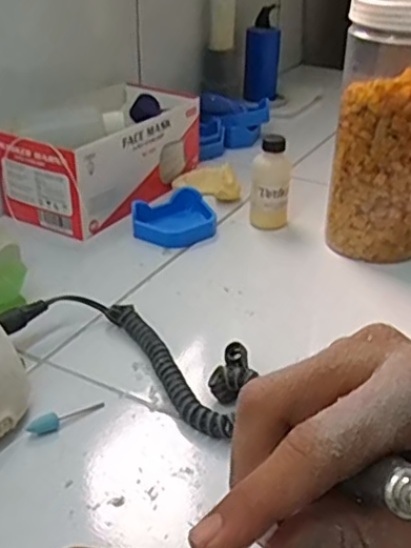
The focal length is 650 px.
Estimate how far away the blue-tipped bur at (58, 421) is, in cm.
39.7
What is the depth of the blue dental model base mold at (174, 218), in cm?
61.6
